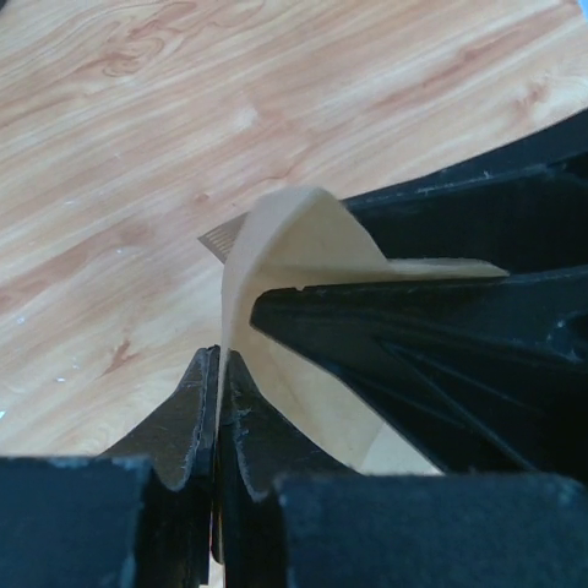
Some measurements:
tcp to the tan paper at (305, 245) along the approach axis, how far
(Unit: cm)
0.9 cm
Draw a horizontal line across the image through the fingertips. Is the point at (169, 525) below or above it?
below
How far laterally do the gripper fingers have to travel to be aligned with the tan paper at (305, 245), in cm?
2.1 cm right
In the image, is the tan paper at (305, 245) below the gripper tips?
no
